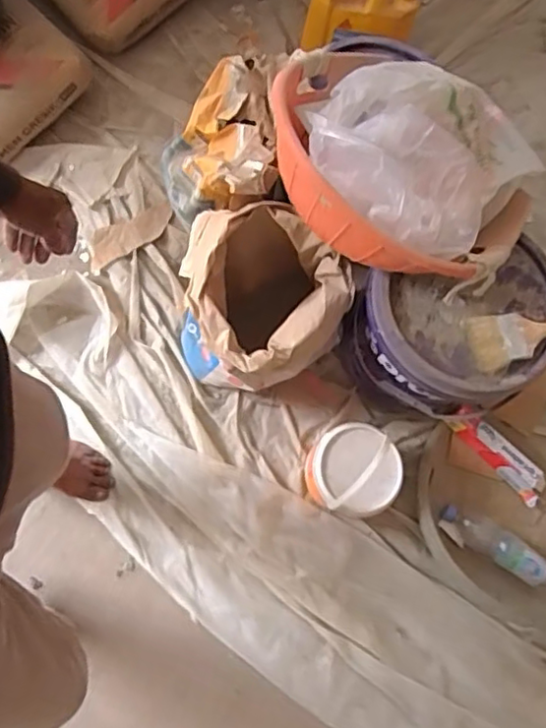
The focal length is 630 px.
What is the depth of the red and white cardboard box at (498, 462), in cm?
126.1
